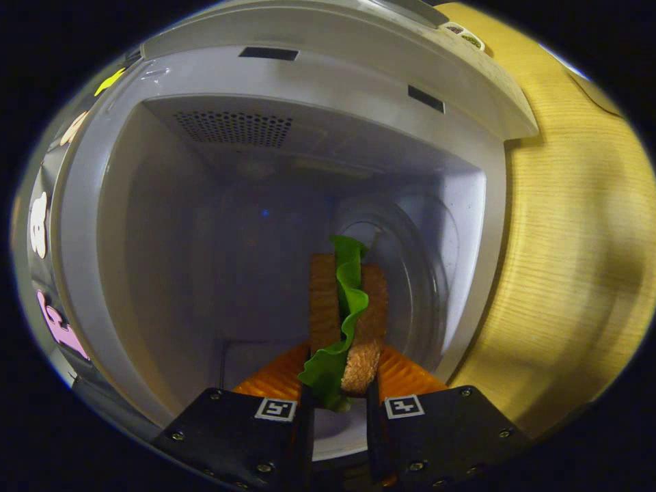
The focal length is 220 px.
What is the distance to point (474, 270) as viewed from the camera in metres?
0.107

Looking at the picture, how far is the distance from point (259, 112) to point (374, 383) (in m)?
0.143

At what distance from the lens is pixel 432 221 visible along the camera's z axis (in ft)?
0.455

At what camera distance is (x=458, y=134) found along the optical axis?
8.6cm

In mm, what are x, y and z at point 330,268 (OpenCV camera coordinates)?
(1, 14, 121)

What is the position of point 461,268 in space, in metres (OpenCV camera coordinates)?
(0.082, 0.015, 0.116)

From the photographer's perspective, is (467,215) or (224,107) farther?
(467,215)

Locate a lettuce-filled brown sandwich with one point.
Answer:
(345, 314)

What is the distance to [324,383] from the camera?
0.083 metres

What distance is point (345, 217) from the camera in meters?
0.257

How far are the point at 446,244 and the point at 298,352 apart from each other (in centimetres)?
11.8

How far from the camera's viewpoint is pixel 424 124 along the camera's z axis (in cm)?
7.9

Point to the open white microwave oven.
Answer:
[102, 225]

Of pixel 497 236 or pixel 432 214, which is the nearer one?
pixel 497 236

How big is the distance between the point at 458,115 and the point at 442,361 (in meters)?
0.179

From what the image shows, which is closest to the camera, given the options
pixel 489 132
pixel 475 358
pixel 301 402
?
pixel 301 402

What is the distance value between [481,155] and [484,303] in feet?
0.359

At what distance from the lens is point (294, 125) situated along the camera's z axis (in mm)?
85

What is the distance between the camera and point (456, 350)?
0.394 ft
